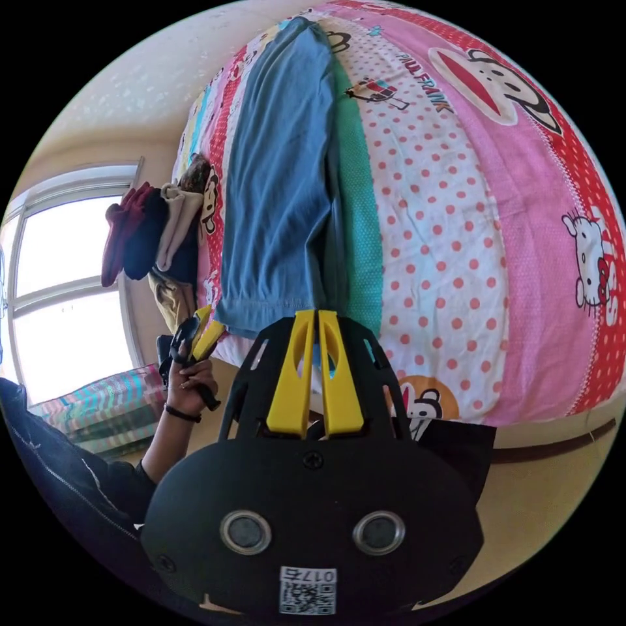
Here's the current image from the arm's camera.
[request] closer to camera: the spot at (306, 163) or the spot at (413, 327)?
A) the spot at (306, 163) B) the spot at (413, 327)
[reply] B)
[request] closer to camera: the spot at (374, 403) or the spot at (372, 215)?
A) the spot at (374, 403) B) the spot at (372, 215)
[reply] A)
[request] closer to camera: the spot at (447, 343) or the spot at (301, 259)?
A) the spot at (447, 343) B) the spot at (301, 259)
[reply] A)
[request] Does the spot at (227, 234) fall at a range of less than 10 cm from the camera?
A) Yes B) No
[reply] B)
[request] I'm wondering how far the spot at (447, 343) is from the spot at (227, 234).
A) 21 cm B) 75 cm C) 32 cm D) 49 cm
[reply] C)
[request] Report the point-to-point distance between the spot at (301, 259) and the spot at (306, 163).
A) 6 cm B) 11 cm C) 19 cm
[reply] B)
